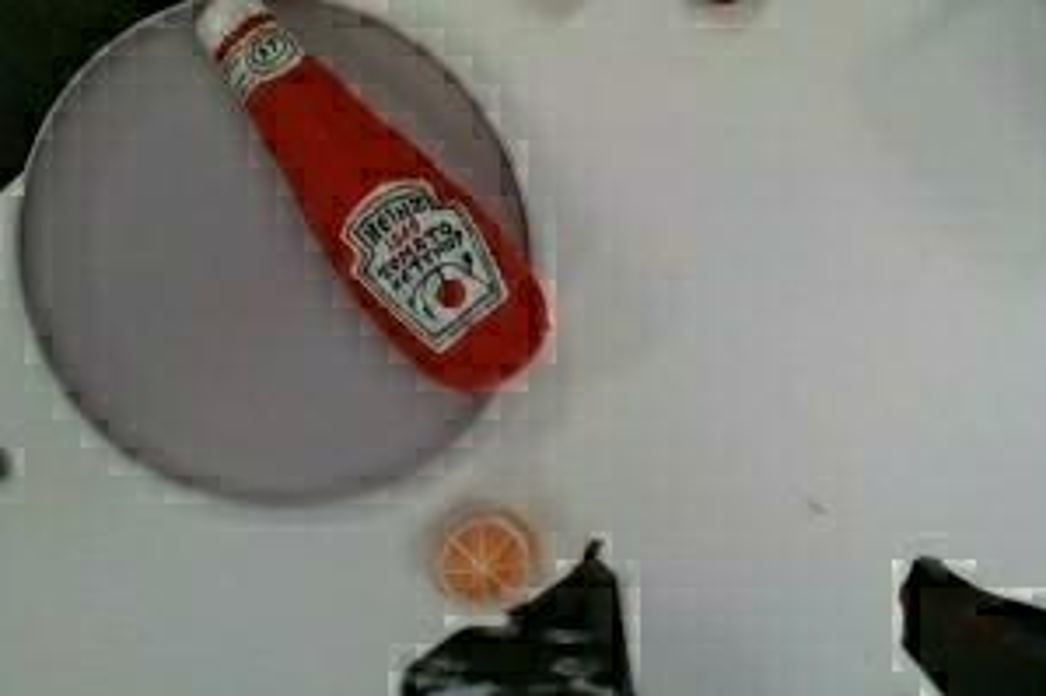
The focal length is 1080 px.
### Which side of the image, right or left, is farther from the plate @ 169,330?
right

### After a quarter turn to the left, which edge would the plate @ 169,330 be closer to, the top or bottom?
bottom

